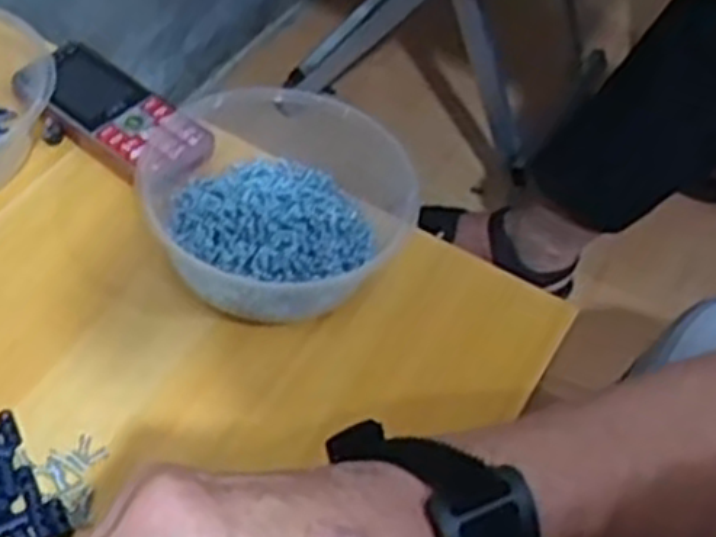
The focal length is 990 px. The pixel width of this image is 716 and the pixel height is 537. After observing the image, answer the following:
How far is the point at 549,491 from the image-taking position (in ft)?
1.07

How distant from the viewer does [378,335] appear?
527mm

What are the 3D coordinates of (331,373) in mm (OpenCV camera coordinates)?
(-14, 54, 512)

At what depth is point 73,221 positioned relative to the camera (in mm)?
549

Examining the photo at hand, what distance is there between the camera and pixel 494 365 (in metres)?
0.53

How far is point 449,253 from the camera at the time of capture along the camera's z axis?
57.1 centimetres

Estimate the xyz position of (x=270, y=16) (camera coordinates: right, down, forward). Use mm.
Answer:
(-132, -377, 1489)

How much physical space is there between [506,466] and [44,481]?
22.9 cm

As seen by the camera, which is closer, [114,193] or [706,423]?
[706,423]

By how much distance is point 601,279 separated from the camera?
4.266ft

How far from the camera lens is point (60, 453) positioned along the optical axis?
455 millimetres

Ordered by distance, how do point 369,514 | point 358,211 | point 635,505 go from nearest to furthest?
point 369,514, point 635,505, point 358,211

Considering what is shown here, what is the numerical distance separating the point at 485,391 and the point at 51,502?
22.5cm

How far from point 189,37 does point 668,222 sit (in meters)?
0.67

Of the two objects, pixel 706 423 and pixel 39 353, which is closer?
pixel 706 423

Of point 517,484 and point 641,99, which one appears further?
point 641,99

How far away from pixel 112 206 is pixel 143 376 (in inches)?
4.70

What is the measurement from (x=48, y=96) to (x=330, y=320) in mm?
215

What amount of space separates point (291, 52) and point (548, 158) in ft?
1.77

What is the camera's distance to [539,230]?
3.767 ft

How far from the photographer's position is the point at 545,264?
118.8 centimetres

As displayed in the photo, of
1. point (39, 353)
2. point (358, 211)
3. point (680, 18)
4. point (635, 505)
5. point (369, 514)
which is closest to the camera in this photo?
point (369, 514)

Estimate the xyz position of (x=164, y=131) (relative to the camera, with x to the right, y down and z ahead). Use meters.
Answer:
(-0.115, -0.082, 0.585)
